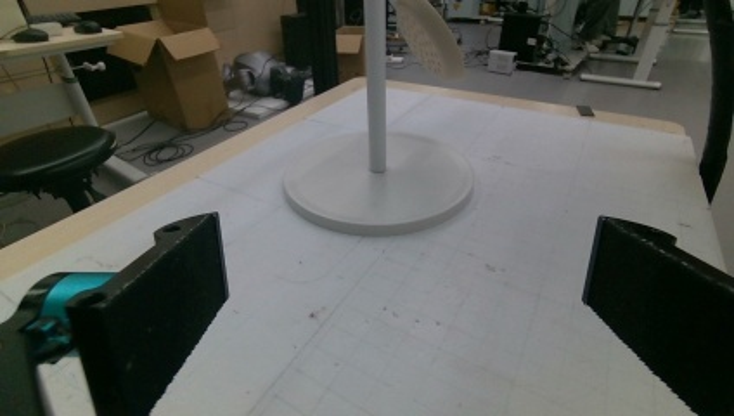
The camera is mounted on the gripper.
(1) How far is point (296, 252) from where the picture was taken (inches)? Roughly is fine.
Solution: 13 inches
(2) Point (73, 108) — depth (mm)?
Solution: 1662 millimeters
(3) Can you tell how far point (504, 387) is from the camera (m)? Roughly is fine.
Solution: 0.23 meters
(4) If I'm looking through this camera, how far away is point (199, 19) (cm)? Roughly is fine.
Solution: 212 centimeters
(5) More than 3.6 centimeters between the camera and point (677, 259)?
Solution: yes
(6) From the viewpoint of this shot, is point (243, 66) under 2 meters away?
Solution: no
